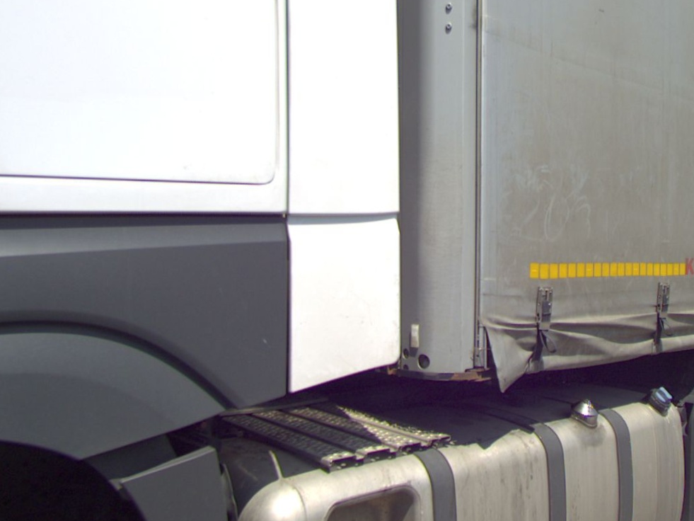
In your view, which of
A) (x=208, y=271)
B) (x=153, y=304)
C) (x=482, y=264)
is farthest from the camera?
(x=482, y=264)

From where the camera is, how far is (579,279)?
264 centimetres

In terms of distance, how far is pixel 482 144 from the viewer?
1.98 m

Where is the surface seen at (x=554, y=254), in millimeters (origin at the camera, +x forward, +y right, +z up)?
(2422, 734, 21)

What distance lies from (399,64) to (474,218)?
0.68 metres

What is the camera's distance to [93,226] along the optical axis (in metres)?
1.54

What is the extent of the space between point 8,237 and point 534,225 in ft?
4.92

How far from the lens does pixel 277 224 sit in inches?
71.8

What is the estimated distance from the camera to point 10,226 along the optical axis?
1.45 meters

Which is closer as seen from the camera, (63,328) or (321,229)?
(63,328)

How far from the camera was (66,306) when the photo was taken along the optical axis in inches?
57.8

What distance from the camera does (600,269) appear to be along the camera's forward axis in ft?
8.28

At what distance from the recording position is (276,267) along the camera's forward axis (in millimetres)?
1695

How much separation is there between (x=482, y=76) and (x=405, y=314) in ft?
2.94

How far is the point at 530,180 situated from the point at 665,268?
3.05ft

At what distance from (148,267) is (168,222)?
0.37 feet

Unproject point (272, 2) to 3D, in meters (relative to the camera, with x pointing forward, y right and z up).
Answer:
(1.62, -0.17, 0.56)

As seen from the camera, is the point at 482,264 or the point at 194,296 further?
the point at 482,264

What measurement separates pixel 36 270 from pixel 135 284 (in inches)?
7.5

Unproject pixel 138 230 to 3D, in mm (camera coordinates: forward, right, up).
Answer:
(1585, -451, 63)

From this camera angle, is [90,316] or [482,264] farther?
[482,264]

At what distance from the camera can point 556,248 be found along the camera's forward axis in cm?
245

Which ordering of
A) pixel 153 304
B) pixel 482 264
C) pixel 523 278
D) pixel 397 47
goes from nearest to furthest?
pixel 153 304 → pixel 397 47 → pixel 482 264 → pixel 523 278
